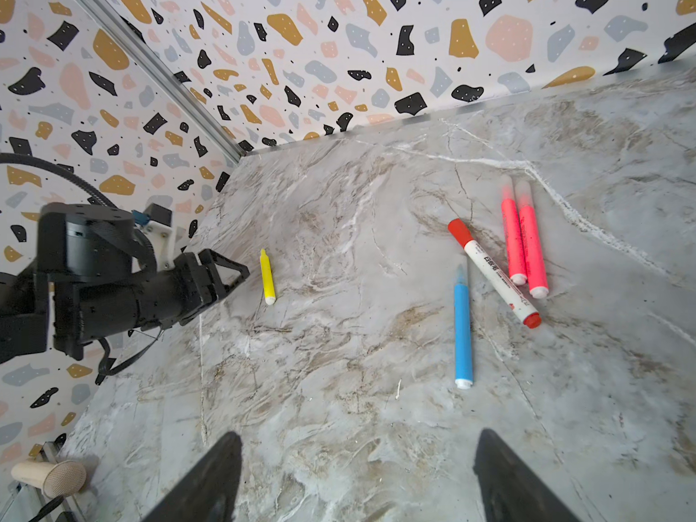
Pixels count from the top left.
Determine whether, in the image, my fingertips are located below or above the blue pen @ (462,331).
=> Below.
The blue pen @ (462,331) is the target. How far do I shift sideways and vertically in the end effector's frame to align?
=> Right by 3.9 in, down by 3.7 in.
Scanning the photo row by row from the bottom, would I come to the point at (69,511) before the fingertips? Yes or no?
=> Yes.
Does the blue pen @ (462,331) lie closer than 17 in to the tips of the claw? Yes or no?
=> Yes.
